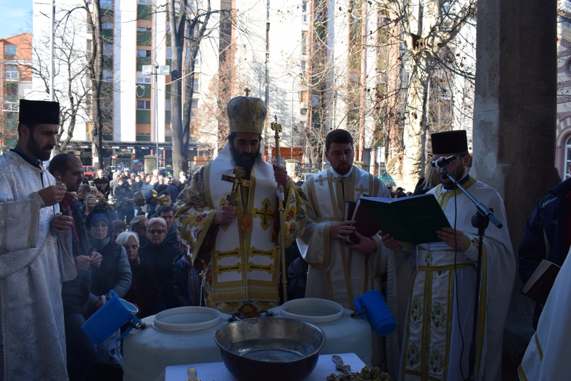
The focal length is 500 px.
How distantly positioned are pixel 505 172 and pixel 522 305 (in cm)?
107

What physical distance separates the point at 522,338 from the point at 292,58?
9.51 meters

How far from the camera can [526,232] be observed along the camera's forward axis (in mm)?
3360

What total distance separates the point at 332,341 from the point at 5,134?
98.9 feet

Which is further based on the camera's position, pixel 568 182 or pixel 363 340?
pixel 568 182

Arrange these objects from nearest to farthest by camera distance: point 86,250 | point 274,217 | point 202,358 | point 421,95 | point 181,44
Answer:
point 202,358
point 274,217
point 86,250
point 421,95
point 181,44

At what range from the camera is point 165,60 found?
36958 mm

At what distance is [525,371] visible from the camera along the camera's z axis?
205cm

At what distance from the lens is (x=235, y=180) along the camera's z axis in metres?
3.31

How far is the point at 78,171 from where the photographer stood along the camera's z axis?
402 centimetres

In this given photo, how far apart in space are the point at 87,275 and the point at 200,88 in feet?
103

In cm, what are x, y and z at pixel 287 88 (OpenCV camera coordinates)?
(11, -624, 3079)

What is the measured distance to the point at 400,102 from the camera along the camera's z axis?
11.9 m

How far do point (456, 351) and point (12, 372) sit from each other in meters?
2.84

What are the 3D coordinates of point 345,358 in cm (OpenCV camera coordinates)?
(26, 74, 220)

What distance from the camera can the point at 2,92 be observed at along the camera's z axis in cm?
2907

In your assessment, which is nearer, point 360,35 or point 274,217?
point 274,217

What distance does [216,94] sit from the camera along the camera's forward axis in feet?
97.8

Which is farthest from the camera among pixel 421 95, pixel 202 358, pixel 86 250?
pixel 421 95

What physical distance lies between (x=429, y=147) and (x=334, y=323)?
1496cm

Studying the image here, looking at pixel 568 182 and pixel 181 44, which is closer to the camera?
pixel 568 182

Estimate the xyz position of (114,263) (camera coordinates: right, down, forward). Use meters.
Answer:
(-1.55, 0.66, 4.54)

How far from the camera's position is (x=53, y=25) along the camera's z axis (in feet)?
55.3
